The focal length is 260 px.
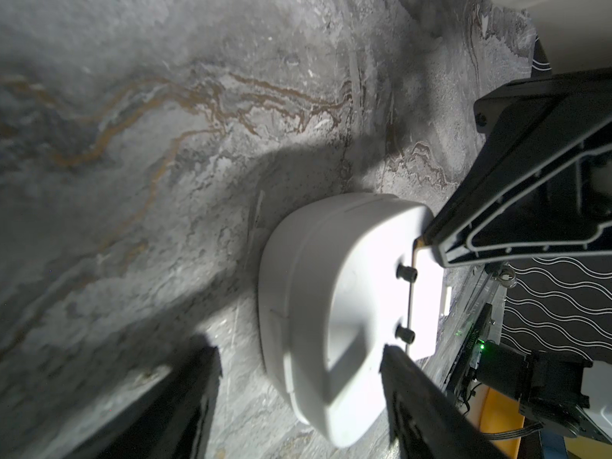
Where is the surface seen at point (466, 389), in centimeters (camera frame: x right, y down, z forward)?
(25.1, 23.4, 41.7)

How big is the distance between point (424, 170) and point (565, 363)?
1.286ft

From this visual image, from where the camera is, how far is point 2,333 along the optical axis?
2.27 inches

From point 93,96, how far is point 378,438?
0.923 feet

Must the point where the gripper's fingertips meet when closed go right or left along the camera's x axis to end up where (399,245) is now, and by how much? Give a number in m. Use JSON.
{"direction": "right", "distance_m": 0.041}

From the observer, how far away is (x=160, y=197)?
0.243 ft

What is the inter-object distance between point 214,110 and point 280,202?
4.0cm

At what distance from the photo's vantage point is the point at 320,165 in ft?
0.38

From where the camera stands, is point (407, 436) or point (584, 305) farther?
point (584, 305)

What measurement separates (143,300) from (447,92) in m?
0.23

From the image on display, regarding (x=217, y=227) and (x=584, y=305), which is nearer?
(x=217, y=227)

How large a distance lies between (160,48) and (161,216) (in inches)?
1.70

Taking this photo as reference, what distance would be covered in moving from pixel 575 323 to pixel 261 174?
86.3 centimetres

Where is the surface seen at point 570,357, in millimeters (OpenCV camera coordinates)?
(372, 167, 374)

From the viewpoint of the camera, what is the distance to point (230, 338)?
0.10m

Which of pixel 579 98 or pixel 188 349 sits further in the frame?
pixel 579 98

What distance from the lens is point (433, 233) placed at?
0.13 m

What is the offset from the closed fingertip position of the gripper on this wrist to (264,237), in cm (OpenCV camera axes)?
(-1.5, -4.4, 0.5)

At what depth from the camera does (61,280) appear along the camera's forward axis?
0.06 meters

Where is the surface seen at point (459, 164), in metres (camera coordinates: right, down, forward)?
(0.145, -0.058, 0.242)

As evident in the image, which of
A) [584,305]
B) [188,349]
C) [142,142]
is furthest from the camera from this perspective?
[584,305]

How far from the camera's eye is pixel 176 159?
0.07 m

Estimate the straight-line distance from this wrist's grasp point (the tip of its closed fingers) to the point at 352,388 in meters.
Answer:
0.02

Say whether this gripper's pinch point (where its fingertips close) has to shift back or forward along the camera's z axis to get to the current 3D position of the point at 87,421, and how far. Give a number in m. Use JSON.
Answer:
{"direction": "back", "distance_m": 0.024}

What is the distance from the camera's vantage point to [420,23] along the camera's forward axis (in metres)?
0.15

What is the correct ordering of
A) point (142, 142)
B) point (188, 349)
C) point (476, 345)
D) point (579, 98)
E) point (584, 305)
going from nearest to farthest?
point (142, 142) → point (188, 349) → point (579, 98) → point (476, 345) → point (584, 305)

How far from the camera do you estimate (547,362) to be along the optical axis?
38.2 centimetres
